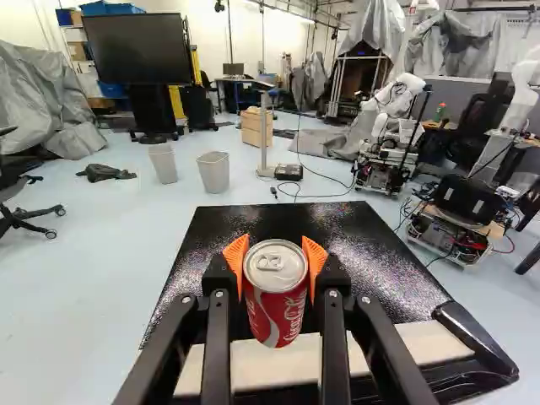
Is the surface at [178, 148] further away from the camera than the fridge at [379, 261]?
yes
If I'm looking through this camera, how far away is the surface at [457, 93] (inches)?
98 inches
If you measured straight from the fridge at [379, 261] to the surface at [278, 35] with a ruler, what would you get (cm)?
920 centimetres
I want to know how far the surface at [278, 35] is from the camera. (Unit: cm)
704 centimetres
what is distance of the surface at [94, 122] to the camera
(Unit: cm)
339 centimetres
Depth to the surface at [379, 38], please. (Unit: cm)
395 centimetres
